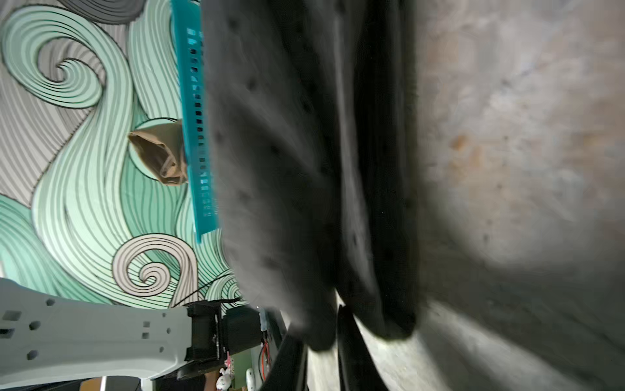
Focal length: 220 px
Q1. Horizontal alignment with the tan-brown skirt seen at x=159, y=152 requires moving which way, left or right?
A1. left

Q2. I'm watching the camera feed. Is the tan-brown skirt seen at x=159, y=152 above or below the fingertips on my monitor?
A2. above

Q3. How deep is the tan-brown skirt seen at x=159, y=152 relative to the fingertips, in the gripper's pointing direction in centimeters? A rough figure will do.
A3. 26

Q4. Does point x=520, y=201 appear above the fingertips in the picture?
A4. yes

